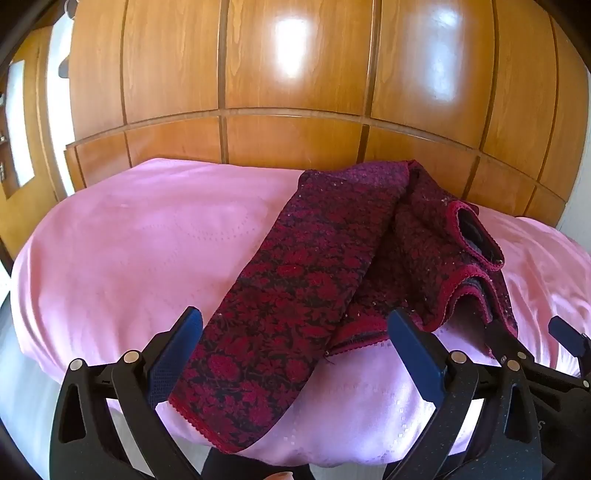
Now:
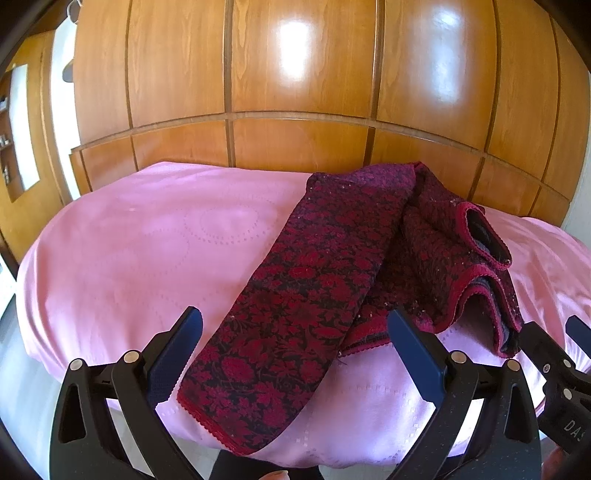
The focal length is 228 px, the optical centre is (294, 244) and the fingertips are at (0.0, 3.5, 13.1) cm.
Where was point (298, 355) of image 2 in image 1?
[284, 354]
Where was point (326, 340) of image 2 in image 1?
[312, 339]
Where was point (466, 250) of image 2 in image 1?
[457, 250]
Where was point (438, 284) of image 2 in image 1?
[428, 284]
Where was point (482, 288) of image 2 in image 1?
[473, 289]
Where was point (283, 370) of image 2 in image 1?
[269, 368]
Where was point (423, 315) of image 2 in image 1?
[413, 315]
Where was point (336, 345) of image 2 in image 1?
[322, 345]
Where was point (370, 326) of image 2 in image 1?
[358, 325]
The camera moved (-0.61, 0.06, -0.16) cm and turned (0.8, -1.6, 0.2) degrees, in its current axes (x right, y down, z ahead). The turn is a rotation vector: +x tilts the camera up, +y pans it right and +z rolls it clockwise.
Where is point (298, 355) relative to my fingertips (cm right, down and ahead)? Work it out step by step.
Same point in image 1: (284, 354)
Lens distortion: small
With the camera's turn undone = (284, 354) rotated by (-0.8, 1.6, -0.2) degrees = (291, 358)
Shift in x = 291 - 298 = -7 px, too small to triangulate
Estimated depth ≈ 17.3 cm
Right of the camera ≈ 0.3 cm
Down from the camera ≈ 9.2 cm
Offset = (right, down, depth) - fingertips = (0.3, 9.2, 17.3) - (0.0, 3.5, 13.1) = (0.3, 5.7, 4.2) cm
If I closed now, would that point be between the fingertips? no
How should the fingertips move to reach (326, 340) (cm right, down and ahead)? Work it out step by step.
Same point in image 1: (312, 339)
Lens distortion: small
With the camera's turn undone = (312, 339) rotated by (-0.8, 1.6, -0.2) degrees = (319, 343)
Shift in x = 319 - 326 = -7 px, too small to triangulate
Estimated depth ≈ 18.4 cm
Right of the camera ≈ 2.7 cm
Down from the camera ≈ 8.3 cm
Offset = (right, down, depth) - fingertips = (2.7, 8.3, 18.4) - (0.0, 3.5, 13.1) = (2.7, 4.8, 5.3) cm
If I closed now, would that point be between the fingertips? no
